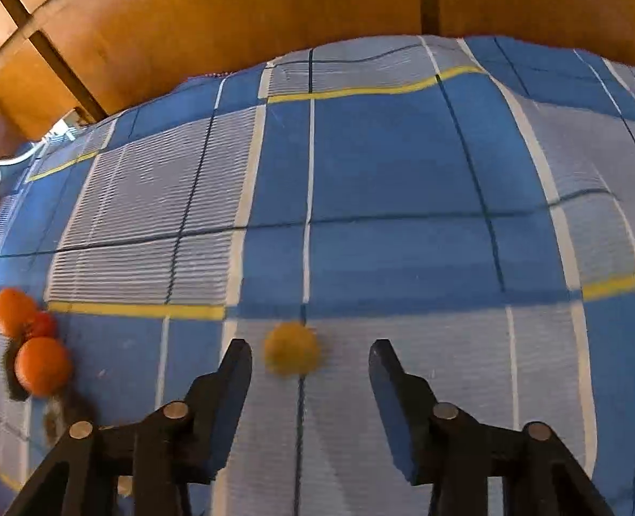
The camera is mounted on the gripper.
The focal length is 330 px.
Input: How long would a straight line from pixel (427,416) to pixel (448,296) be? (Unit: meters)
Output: About 0.076 meters.
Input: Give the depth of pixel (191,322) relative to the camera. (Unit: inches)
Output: About 6.3 inches.
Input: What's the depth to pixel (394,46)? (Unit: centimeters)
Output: About 22.3 centimeters.
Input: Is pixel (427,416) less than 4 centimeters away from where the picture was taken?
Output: No.
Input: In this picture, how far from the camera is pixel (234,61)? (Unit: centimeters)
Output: About 27.1 centimeters.
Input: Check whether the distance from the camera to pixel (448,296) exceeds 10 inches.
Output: No.
